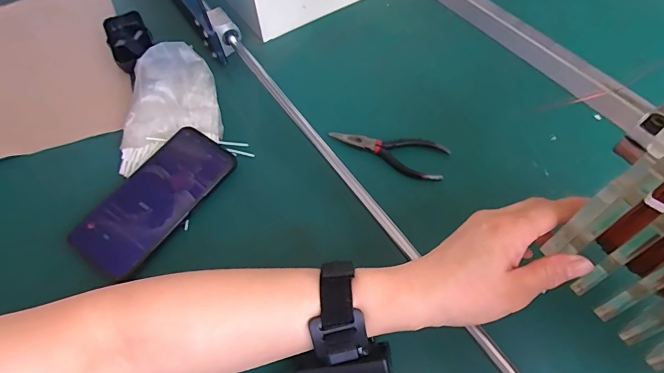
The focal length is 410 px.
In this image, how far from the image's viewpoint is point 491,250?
0.837ft

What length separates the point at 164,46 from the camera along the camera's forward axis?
0.487m

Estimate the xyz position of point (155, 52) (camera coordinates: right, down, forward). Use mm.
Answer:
(-208, -158, 481)

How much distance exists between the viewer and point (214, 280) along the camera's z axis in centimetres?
27.8

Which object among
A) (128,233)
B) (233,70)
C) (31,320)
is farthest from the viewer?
(233,70)

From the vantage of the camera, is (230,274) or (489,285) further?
(230,274)

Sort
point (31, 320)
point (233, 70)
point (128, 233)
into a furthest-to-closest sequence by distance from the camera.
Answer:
point (233, 70), point (128, 233), point (31, 320)

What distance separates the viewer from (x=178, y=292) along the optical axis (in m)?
0.267

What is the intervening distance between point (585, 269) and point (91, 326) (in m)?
0.305

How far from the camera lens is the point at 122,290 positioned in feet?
0.888

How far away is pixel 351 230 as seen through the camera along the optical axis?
21.65 inches

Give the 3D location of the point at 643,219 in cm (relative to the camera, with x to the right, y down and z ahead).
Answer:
(17.1, 1.8, 22.4)

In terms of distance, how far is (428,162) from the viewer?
44.8 cm

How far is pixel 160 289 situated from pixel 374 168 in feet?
0.901

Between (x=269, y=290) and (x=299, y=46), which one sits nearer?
(x=269, y=290)

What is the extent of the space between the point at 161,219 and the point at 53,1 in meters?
0.496

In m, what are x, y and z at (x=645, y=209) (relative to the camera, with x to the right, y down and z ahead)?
(0.170, 0.013, 0.222)

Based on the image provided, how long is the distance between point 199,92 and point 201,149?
94mm

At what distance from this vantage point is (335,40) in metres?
0.550

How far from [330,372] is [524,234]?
16.4 cm

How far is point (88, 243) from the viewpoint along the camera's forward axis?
1.257 feet

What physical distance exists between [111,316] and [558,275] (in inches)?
10.97
